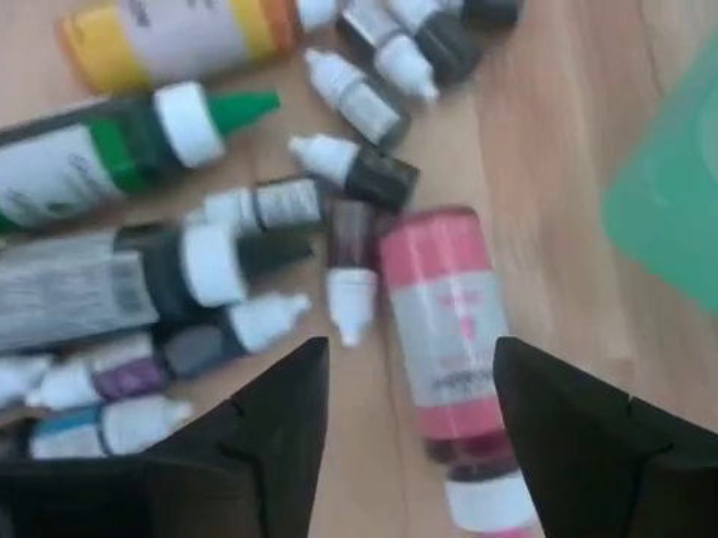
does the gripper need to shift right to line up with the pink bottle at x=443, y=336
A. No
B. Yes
B
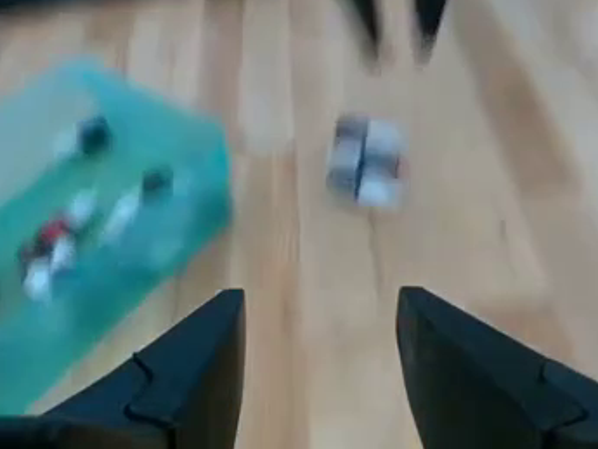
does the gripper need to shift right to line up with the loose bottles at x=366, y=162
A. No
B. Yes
B
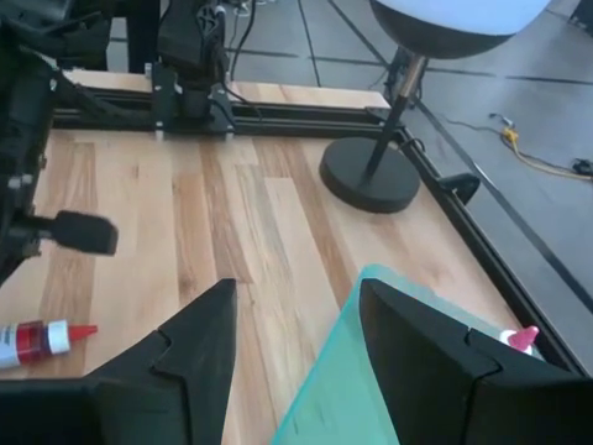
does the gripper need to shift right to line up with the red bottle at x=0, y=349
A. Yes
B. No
B
